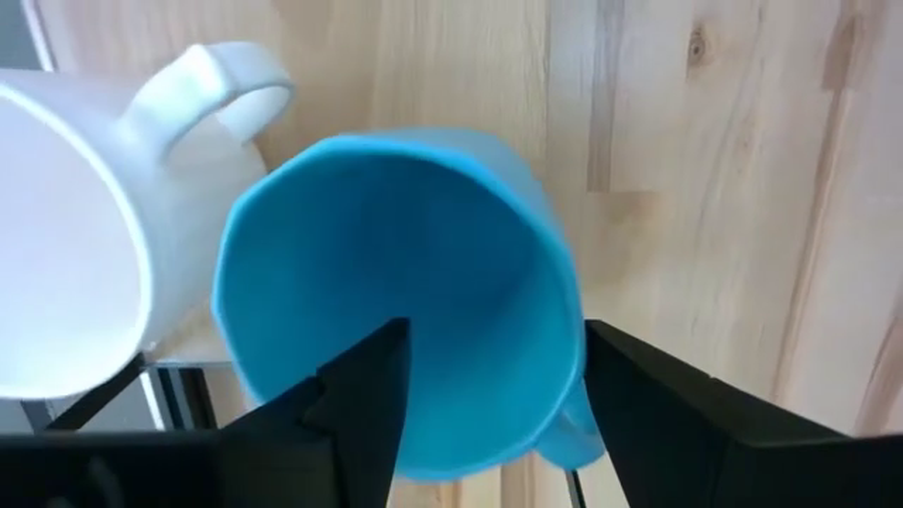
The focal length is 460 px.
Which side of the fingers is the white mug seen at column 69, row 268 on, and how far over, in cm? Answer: left 10.8 centimetres
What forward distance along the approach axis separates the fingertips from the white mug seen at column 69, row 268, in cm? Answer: 1.0 centimetres
